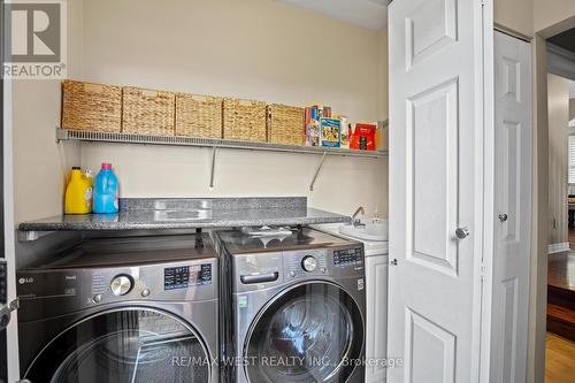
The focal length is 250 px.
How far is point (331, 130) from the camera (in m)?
1.91
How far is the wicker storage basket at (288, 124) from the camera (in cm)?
177.6
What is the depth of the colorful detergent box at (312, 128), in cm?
184.8
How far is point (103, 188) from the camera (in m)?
1.50
